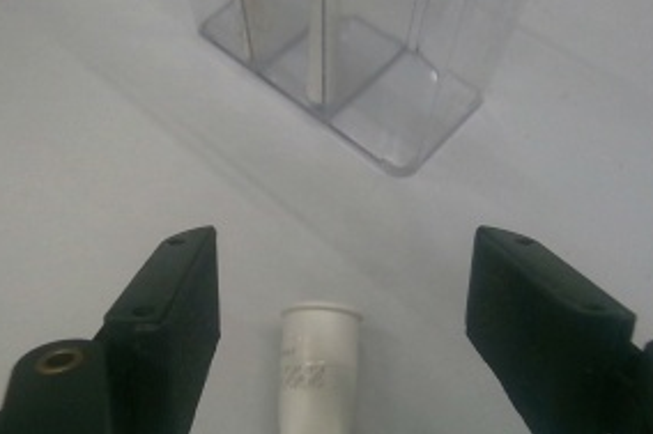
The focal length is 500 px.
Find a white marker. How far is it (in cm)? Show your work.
Pixel: (318, 414)
Opposite edges: (279, 403), (352, 408)
Size in the image = sqrt((352 - 279)^2 + (408 - 403)^2) = 73 px
Actual size: about 2.1 cm
Depth = focal length * actual size / size in the image = 500 * 2.1 / 73 = 14.4 cm
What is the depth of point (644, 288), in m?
0.17
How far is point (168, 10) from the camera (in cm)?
24.5
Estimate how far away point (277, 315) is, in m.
0.18
